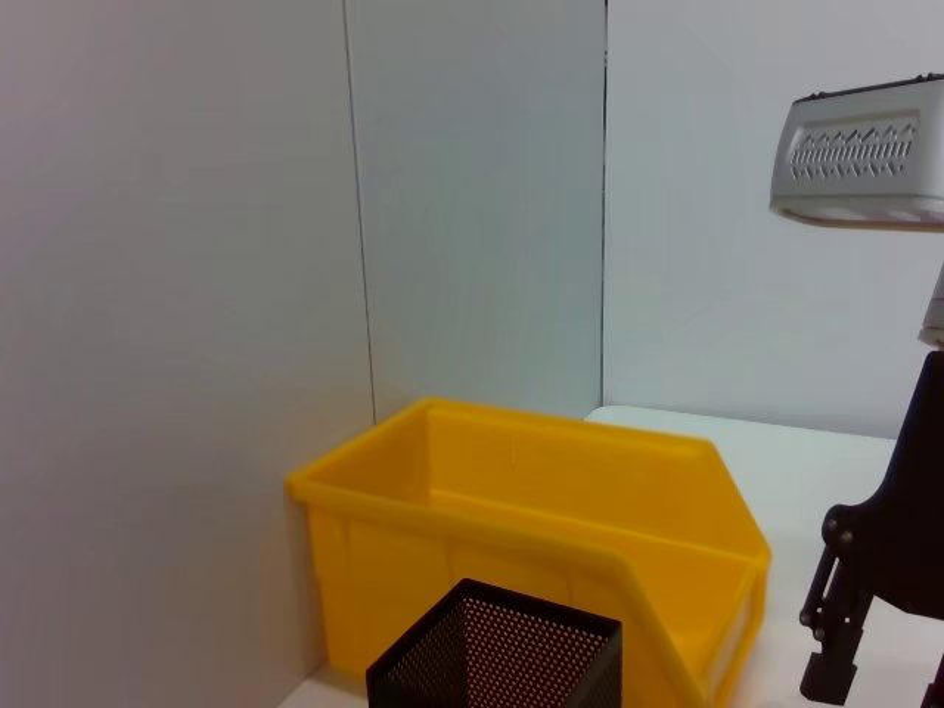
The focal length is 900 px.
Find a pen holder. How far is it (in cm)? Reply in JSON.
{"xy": [494, 655], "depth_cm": 38.0}
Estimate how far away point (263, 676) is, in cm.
46.2
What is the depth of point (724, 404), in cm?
86.4
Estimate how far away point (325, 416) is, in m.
0.486
